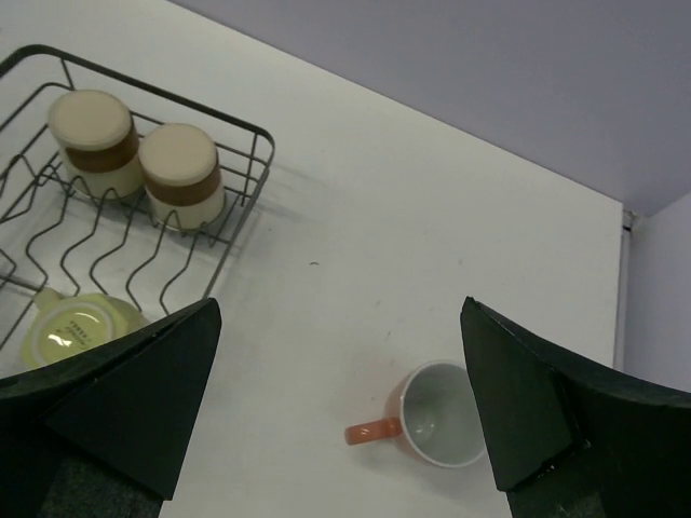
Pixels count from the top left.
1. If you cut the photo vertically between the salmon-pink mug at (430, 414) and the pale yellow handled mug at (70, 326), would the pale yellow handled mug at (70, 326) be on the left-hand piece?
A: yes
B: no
A
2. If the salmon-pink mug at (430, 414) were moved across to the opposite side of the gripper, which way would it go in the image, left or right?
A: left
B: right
A
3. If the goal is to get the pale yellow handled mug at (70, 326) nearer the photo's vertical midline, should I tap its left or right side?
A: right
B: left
B
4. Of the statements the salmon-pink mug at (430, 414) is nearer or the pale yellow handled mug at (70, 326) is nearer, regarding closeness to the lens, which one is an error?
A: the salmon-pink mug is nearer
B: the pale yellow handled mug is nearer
A
